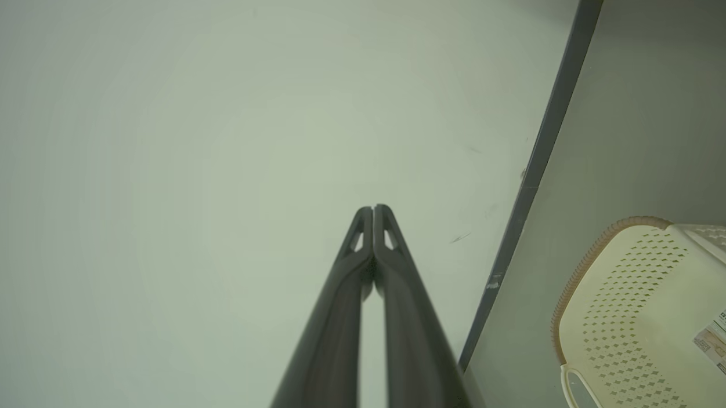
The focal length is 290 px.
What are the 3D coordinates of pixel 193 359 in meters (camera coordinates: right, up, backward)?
(-0.555, -0.512, -0.909)

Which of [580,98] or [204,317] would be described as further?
[204,317]

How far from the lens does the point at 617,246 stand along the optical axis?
0.35 m

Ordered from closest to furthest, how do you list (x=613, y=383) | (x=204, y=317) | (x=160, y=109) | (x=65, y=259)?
1. (x=613, y=383)
2. (x=160, y=109)
3. (x=65, y=259)
4. (x=204, y=317)

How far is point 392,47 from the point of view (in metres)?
0.48

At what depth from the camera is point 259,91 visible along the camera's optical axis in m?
0.50

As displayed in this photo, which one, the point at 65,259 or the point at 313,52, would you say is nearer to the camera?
the point at 313,52

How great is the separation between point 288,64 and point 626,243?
0.55 m

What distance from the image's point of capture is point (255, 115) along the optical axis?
20.60 inches

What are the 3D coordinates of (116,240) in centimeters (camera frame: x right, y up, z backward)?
(-54.9, -8.1, -61.1)

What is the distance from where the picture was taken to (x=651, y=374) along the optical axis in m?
0.40

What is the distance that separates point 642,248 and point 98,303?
1103mm

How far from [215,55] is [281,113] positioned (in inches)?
5.40

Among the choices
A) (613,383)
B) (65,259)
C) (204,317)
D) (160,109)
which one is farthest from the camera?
(204,317)

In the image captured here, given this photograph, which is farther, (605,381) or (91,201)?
(91,201)

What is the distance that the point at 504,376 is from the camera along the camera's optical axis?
870 mm

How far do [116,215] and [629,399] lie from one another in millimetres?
953

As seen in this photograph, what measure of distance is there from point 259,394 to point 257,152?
1.02 m

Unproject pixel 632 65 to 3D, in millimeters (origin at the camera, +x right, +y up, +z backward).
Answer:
(434, 223, -440)

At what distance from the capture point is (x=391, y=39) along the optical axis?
47.7 centimetres

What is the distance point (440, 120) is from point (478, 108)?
7.6 cm

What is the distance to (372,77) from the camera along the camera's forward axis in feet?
1.67

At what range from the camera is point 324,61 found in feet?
1.59
